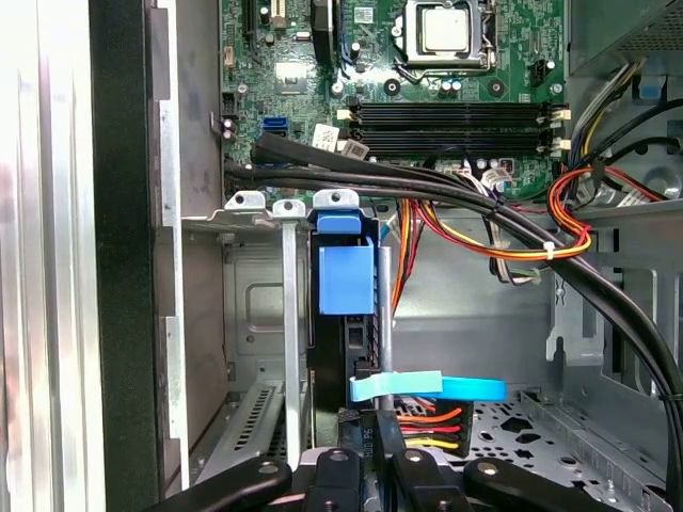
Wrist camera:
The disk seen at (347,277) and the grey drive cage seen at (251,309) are 6.7 inches apart.
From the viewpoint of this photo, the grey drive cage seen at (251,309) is 12.3 inches away.
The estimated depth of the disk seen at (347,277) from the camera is 6.3 inches.
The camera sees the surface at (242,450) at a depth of 8.1 inches.
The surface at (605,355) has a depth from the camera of 12.0 inches.
